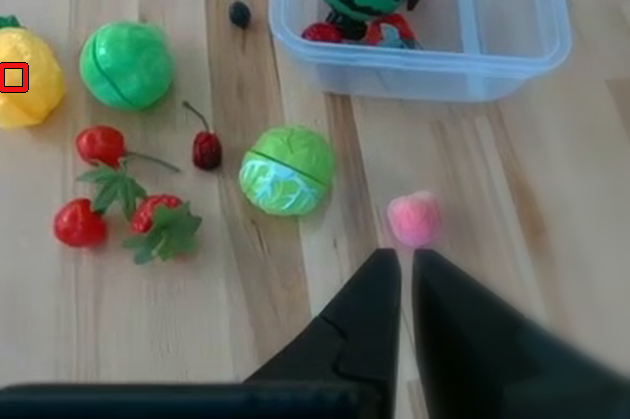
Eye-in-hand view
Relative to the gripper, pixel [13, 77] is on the left.
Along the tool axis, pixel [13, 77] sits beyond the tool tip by 19.4 cm.
